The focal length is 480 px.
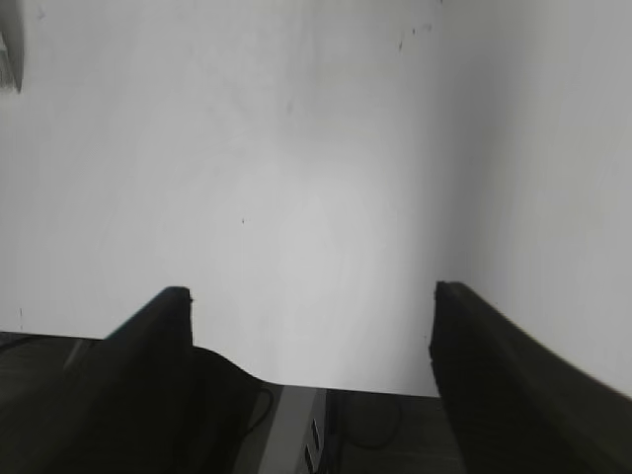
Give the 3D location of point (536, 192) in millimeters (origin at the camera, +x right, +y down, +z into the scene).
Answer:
(132, -16, 295)

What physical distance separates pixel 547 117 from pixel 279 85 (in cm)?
15.8

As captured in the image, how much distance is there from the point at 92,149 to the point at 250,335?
16.1 cm

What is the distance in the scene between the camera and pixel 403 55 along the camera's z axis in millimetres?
284

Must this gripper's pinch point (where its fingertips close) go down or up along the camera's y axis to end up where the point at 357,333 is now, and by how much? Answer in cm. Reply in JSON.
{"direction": "down", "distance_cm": 5.2}

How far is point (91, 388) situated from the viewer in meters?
0.076

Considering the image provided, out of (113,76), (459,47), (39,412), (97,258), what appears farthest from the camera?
(97,258)

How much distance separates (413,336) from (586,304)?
110mm

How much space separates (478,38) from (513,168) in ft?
0.258

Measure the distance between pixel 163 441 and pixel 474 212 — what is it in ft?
0.797

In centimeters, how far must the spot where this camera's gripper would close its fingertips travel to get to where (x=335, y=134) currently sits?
19.4

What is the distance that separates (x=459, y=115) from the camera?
0.947ft

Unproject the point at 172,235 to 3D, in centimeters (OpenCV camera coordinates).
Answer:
(-9.7, 1.1, 32.4)

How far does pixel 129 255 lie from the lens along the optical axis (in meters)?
0.330

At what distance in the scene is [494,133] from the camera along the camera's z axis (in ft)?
0.949

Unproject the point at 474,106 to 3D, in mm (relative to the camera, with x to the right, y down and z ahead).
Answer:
(92, -67, 287)

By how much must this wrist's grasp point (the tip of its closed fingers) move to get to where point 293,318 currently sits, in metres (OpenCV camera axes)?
(-0.016, 0.042, 0.209)

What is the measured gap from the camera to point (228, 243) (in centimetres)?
32.2

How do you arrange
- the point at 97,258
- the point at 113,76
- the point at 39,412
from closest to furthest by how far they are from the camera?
the point at 39,412, the point at 113,76, the point at 97,258

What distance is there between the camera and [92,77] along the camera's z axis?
304mm

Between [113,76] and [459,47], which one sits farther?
[113,76]

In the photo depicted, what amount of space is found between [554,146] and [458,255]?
3.35 inches

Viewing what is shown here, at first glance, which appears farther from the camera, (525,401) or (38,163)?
(38,163)

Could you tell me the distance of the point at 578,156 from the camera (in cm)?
28.8

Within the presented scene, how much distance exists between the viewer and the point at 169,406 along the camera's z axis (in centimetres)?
10.5

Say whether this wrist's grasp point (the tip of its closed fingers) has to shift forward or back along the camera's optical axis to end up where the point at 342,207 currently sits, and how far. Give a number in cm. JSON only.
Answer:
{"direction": "forward", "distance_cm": 18.8}

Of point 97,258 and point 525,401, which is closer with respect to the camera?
point 525,401
